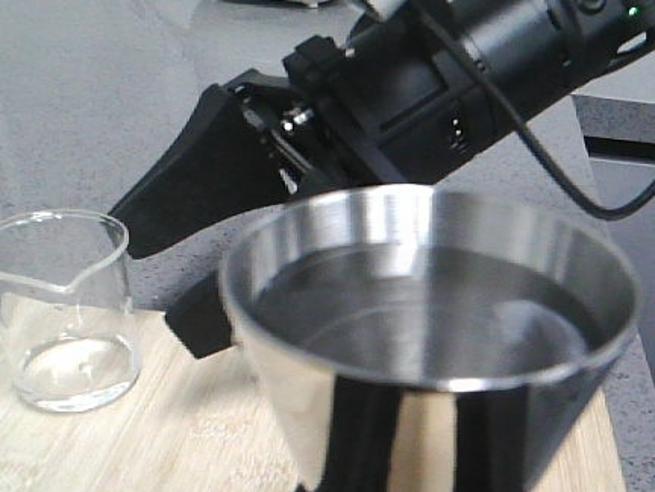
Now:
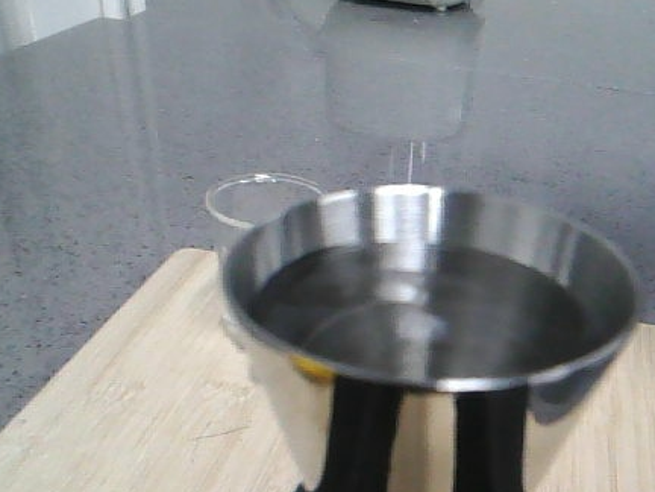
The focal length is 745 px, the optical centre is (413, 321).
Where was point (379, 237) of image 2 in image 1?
moved
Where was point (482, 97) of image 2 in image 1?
hidden
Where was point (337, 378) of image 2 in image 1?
moved
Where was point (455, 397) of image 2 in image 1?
moved
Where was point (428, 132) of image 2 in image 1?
hidden
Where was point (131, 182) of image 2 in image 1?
out of view
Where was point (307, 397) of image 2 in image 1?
moved
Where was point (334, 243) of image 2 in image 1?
moved
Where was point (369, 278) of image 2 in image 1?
moved
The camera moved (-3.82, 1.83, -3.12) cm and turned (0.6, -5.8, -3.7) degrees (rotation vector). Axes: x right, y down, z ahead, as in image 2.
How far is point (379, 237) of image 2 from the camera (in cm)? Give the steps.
In image 1: it moved, so can't triangulate
Depth ≈ 10.9 cm
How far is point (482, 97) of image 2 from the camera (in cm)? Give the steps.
In image 1: hidden, so can't triangulate
Depth ≈ 69.0 cm
